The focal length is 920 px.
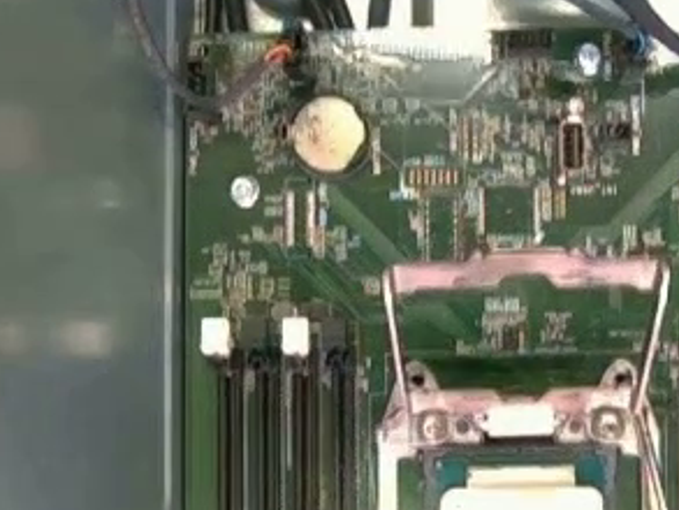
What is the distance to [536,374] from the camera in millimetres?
243

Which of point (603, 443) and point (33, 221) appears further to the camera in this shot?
point (603, 443)

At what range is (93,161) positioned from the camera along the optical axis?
8.26 inches

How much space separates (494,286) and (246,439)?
7.9 centimetres

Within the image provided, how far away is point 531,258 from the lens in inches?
9.65

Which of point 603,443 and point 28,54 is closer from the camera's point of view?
point 28,54

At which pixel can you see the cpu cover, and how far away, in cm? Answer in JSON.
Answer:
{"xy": [517, 416], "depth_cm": 23.7}

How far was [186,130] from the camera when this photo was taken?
10.40 inches

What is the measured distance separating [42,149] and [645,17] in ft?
0.451

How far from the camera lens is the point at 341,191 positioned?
0.256 m

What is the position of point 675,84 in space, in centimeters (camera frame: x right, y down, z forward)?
(9.2, -4.7, 24.5)

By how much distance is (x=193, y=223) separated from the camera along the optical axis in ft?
0.857

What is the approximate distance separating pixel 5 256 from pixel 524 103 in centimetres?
14.1

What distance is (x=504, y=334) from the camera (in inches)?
9.67

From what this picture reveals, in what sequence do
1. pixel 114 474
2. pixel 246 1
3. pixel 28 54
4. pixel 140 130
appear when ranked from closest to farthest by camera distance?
1. pixel 28 54
2. pixel 114 474
3. pixel 140 130
4. pixel 246 1

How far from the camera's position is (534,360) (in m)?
0.244

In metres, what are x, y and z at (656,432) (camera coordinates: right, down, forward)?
(0.085, 0.047, 0.235)

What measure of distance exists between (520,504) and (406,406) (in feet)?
0.128
